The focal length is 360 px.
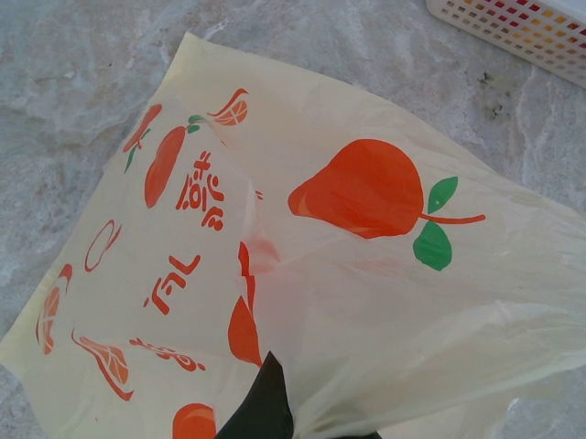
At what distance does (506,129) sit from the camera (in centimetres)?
33.0

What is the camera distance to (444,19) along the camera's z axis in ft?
1.080

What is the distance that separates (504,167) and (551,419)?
0.219 meters

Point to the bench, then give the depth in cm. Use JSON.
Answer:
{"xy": [73, 73], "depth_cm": 31.8}

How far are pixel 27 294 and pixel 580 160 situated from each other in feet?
1.647

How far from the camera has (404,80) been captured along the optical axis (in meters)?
0.331

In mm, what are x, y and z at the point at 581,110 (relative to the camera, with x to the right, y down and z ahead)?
(274, -105, 335)

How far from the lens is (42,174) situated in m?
0.306

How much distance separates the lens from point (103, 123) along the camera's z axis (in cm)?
31.4

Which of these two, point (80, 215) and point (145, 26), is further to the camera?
point (145, 26)

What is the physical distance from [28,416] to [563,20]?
1.665 feet

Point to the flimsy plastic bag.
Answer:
(385, 302)

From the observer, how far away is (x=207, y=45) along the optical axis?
1.066ft

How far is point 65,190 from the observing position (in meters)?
0.305

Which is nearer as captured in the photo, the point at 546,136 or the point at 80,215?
the point at 80,215

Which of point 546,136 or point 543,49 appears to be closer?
point 543,49

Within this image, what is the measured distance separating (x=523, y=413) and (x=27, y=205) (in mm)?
457

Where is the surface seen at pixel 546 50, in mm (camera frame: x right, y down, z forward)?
(217, -146, 303)

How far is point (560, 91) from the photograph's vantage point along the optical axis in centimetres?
33.7
